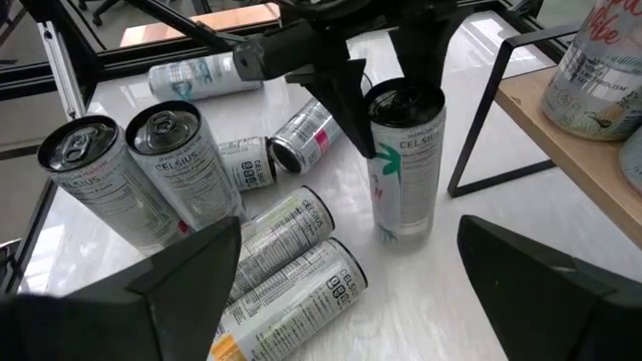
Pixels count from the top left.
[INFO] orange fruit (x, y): no orange fruit in this image
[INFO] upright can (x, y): (405, 159)
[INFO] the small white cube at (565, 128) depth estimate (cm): not in view
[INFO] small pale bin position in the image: not in frame
